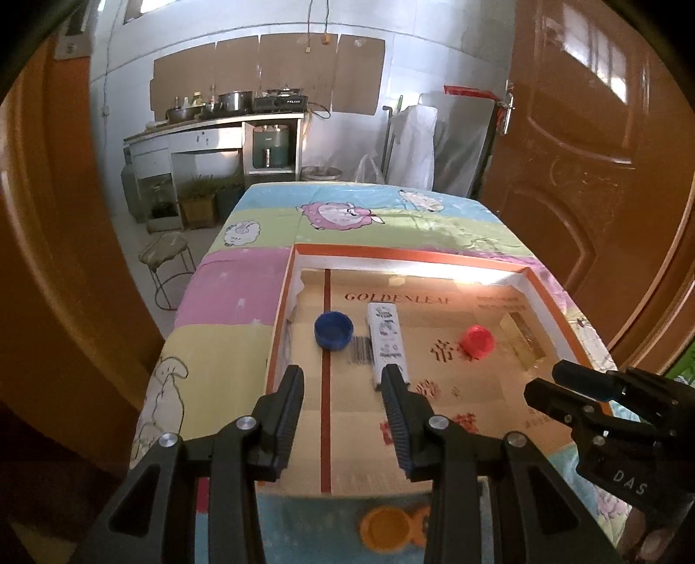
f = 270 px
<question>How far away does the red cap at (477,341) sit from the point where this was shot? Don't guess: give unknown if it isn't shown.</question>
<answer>~21.0 cm</answer>
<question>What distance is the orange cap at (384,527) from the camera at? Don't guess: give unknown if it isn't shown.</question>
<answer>~11.0 cm</answer>
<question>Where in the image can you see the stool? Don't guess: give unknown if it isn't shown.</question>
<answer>(165,249)</answer>
